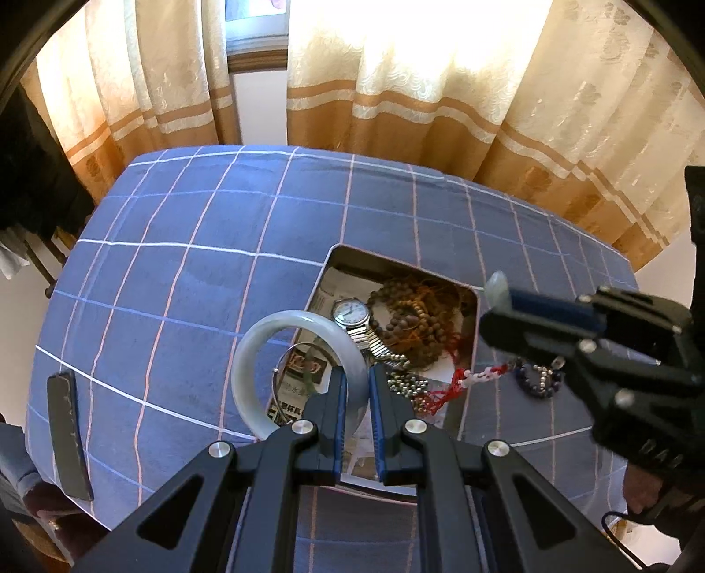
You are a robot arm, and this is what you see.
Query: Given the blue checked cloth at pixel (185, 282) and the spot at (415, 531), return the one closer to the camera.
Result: The spot at (415, 531), it seems.
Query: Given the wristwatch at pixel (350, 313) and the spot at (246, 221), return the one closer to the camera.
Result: The wristwatch at pixel (350, 313), it seems.
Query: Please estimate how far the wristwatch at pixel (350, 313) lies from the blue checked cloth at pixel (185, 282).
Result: I'd say 0.183 meters.
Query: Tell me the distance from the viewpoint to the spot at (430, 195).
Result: The depth is 0.351 meters.
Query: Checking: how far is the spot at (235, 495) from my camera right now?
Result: The depth is 0.058 meters.
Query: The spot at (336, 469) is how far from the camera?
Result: 0.068 meters.
